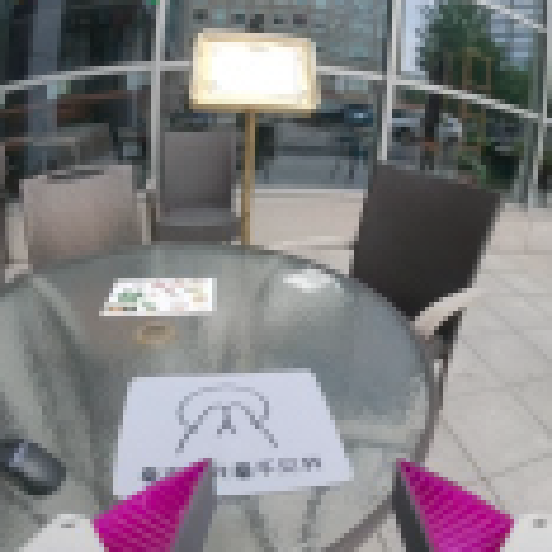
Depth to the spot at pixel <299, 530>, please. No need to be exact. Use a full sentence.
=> Relative to the camera, the spot at pixel <299, 530> sits at a depth of 14in.
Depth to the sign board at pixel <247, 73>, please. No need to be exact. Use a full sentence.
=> Relative to the camera, the sign board at pixel <247, 73> sits at a depth of 51in.
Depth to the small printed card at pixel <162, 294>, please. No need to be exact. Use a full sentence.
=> Relative to the camera, the small printed card at pixel <162, 294> sits at a depth of 32in.
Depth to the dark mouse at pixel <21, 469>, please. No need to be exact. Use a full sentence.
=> Relative to the camera, the dark mouse at pixel <21, 469> sits at a depth of 14in.
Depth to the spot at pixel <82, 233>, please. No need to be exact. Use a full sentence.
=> Relative to the camera, the spot at pixel <82, 233> sits at a depth of 60in.
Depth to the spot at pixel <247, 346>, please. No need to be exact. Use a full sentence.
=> Relative to the camera, the spot at pixel <247, 346> sits at a depth of 26in.
